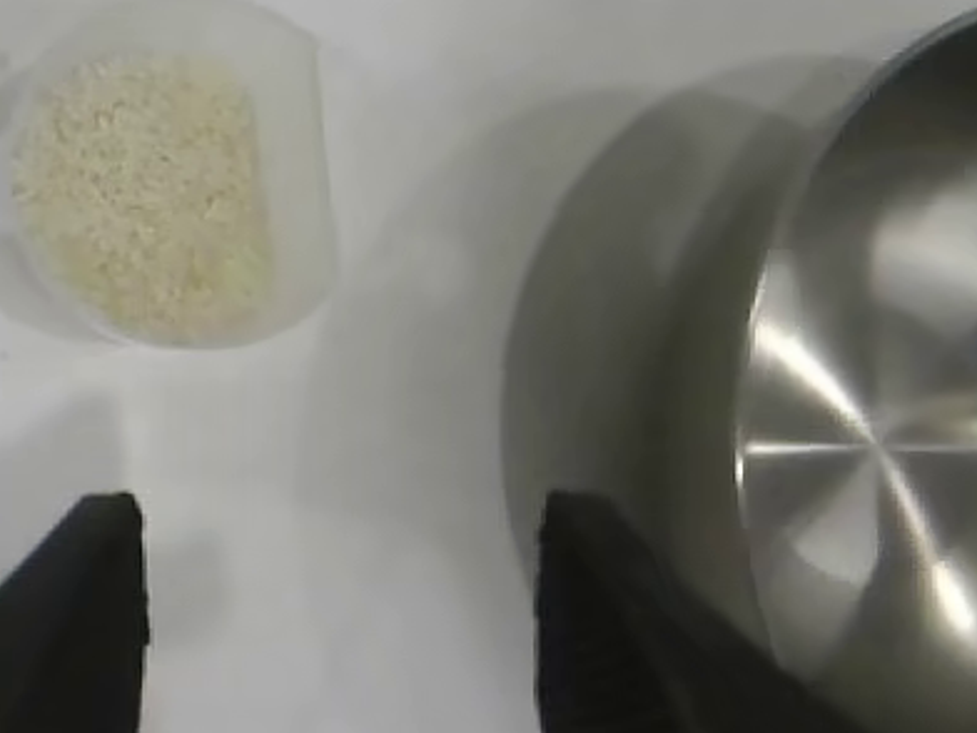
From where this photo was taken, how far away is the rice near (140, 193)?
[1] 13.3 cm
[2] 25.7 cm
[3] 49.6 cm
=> 2
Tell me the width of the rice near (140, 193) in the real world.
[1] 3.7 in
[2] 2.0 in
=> 2
